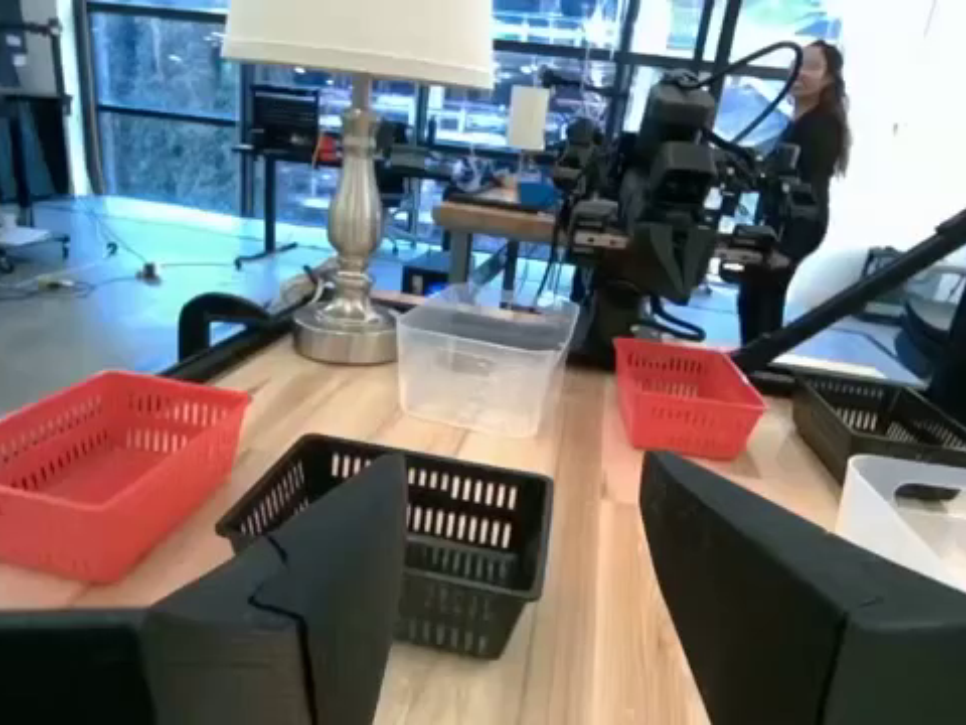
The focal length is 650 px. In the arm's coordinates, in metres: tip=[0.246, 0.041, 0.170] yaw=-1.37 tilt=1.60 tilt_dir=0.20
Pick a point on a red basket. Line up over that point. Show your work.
Red basket: pixel (17, 506)
Where the gripper would land: below the image
Gap right in the image ≈ -0.219 m
Gap up in the image ≈ 0.186 m
Image right, in the arm's axes = (cos(yaw), sin(yaw)) = (cos(-1.37), sin(-1.37)) = (0.199, -0.980)
Image up, in the arm's axes = (-sin(yaw), cos(yaw)) = (0.980, 0.199)
Move = gap right * image right + gap up * image up = -0.219 * (0.199, -0.980) + 0.186 * (0.980, 0.199) = (0.139, 0.252) m
New position = tip + move = (0.246, 0.041) + (0.139, 0.252) = (0.385, 0.293) m
Length of the move = sqrt(0.139^2 + 0.252^2) = 0.288 m
Lined up before moving (within 0.02 m)? 0.288 >= 0.02, so no
